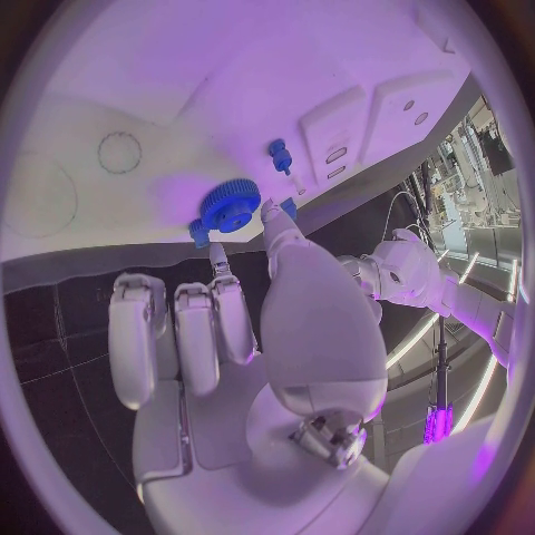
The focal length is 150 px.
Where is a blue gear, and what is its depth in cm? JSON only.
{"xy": [229, 206], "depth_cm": 12.5}
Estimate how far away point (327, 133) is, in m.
0.09
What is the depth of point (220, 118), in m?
0.06
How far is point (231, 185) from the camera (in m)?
0.12
